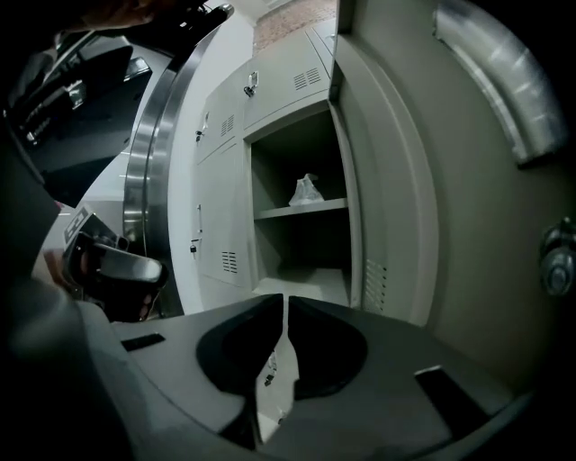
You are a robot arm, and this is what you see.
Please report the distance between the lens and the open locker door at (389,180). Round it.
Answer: 0.11 meters
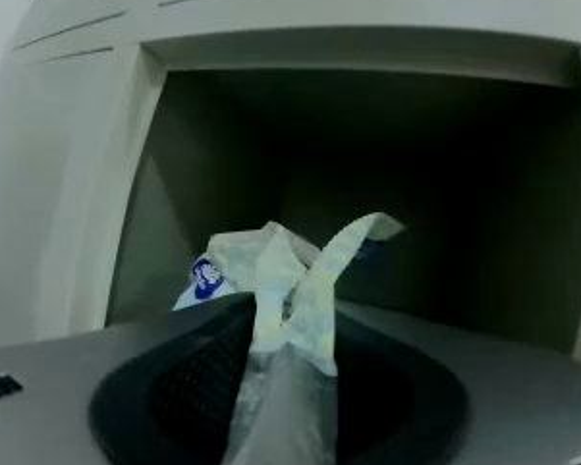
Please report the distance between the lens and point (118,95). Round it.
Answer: 0.15 meters
